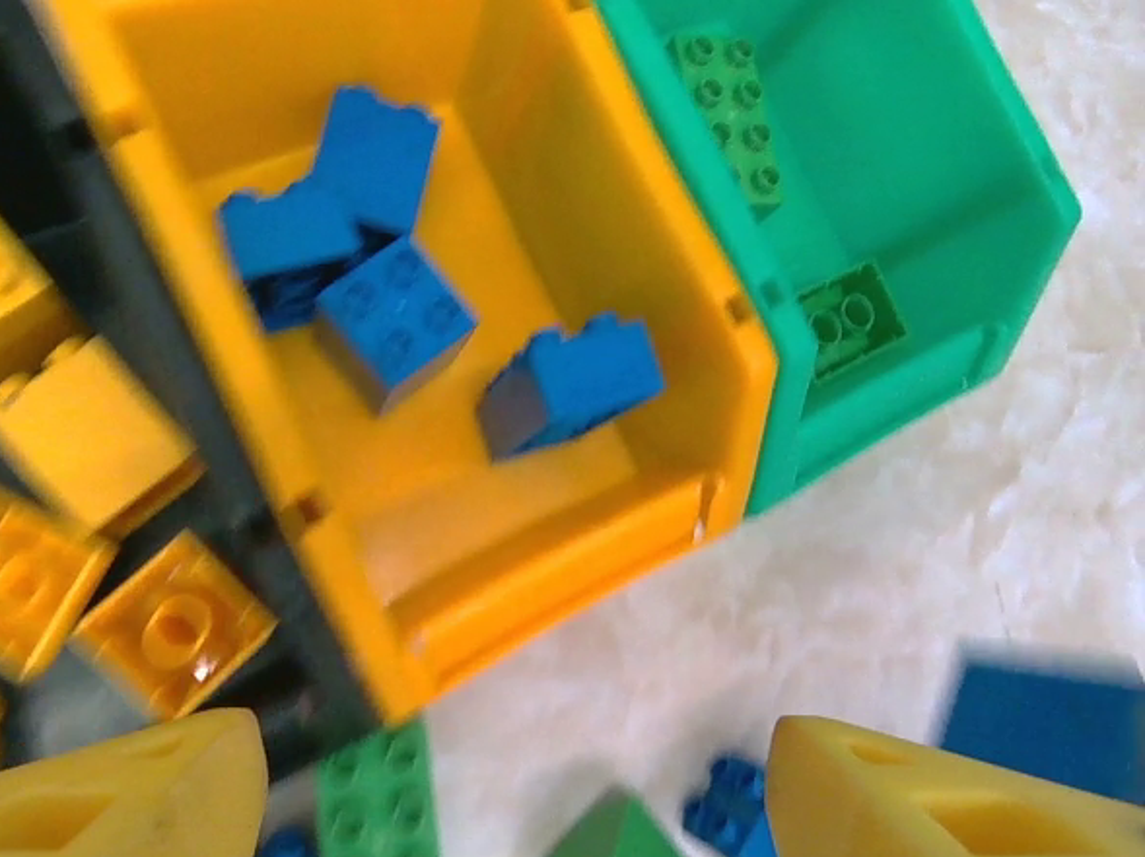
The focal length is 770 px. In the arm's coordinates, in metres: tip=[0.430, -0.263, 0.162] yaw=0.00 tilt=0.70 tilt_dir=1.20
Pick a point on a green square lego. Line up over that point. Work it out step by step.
Green square lego: pixel (720, 72)
Spot straight below the gripper: (397, 685)
Error right in the picture ≈ 0.109 m
Error up in the picture ≈ 0.205 m
Picture right, in the arm's axes = (cos(yaw), sin(yaw)) = (cos(0.00), sin(0.00)) = (1.000, 0.000)
Picture up, in the arm's axes = (-sin(yaw), cos(yaw)) = (0.000, 1.000)
Move = error right * picture right + error up * picture up = 0.109 * (1.000, 0.000) + 0.205 * (0.000, 1.000) = (0.109, 0.205) m
Goal = tip + move = (0.430, -0.263) + (0.109, 0.205) = (0.539, -0.058) m
Distance to move = sqrt(0.109^2 + 0.205^2) = 0.232 m
Already lined up (within 0.02 m)? 0.232 >= 0.02, so no
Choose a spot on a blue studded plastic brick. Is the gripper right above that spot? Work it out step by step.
Blue studded plastic brick: pixel (374, 156)
Spot straight below the gripper: (397, 685)
Error right in the picture ≈ -0.011 m
Error up in the picture ≈ 0.144 m
Picture right, in the arm's axes = (cos(yaw), sin(yaw)) = (cos(0.00), sin(0.00)) = (1.000, 0.000)
Picture up, in the arm's axes = (-sin(yaw), cos(yaw)) = (0.000, 1.000)
Move = error right * picture right + error up * picture up = -0.011 * (1.000, 0.000) + 0.144 * (0.000, 1.000) = (-0.011, 0.144) m
Goal = tip + move = (0.430, -0.263) + (-0.011, 0.144) = (0.419, -0.119) m
Distance to move = sqrt((-0.011)^2 + 0.144^2) = 0.144 m
Lined up (within 0.02 m)? 0.144 >= 0.02, so no
